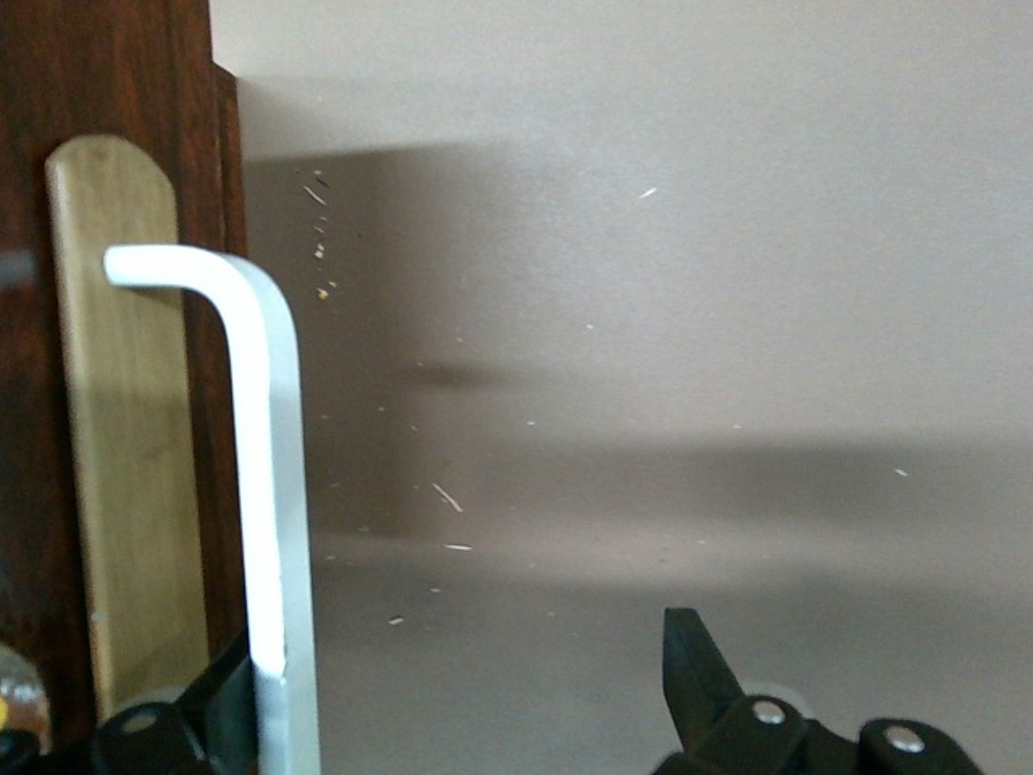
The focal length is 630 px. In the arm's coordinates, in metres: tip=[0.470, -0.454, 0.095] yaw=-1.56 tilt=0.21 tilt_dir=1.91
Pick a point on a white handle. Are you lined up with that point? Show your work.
White handle: at (267, 485)
Where the gripper would land: (544, 505)
Gap right in the image ≈ -0.028 m
Gap up in the image ≈ 0.052 m
Image right, in the arm's axes = (cos(yaw), sin(yaw)) = (cos(-1.56), sin(-1.56)) = (0.011, -1.000)
Image up, in the arm's axes = (-sin(yaw), cos(yaw)) = (1.000, 0.011)
Move = gap right * image right + gap up * image up = -0.028 * (0.011, -1.000) + 0.052 * (1.000, 0.011) = (0.052, 0.029) m
New position = tip + move = (0.470, -0.454) + (0.052, 0.029) = (0.522, -0.425) m
Length of the move = sqrt(0.052^2 + 0.029^2) = 0.060 m
Lined up (within 0.02 m)? 0.060 >= 0.02, so no
